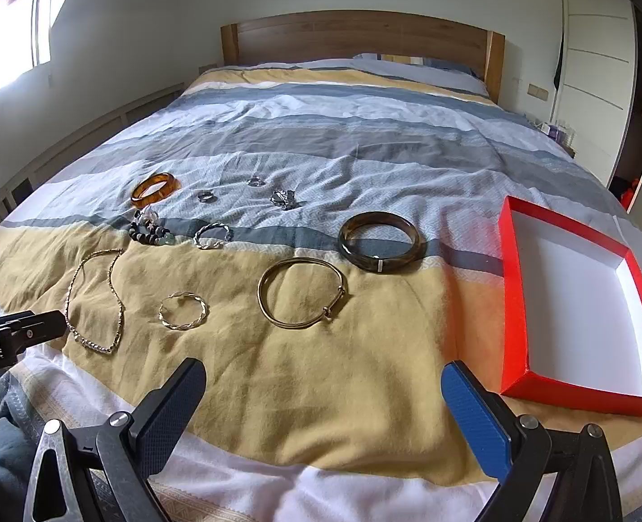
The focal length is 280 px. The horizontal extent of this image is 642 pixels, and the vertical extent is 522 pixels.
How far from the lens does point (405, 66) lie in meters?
1.17

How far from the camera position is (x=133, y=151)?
54.3 centimetres

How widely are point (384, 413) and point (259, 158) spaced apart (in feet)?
1.22

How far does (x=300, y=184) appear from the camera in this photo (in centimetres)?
34.1

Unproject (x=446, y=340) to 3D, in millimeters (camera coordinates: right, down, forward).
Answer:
(83, 51, 164)

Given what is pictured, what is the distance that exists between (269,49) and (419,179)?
1.77 metres

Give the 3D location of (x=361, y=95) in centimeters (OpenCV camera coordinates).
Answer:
(13.5, -56.2, 81.5)

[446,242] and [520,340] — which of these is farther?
[446,242]

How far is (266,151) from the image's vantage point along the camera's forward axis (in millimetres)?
418

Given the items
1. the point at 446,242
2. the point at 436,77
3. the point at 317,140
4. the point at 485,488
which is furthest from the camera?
the point at 436,77

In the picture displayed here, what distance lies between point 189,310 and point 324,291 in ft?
0.36

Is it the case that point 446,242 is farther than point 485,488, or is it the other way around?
point 446,242

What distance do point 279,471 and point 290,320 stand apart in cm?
10.4

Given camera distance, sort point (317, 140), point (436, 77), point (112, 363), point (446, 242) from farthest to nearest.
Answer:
point (436, 77)
point (317, 140)
point (446, 242)
point (112, 363)

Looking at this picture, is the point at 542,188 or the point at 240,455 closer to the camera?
the point at 240,455

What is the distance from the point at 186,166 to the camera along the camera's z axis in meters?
0.40

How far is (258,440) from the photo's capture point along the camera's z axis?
0.423 feet

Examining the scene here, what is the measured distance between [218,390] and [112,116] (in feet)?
6.25

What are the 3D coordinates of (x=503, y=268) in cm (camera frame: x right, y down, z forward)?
(17.0, 0.4, 22.0)

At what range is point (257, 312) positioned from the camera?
0.652 feet

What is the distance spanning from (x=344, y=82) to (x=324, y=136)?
87.9 centimetres

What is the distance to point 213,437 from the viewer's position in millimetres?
128

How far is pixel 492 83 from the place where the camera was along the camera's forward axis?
4.044ft
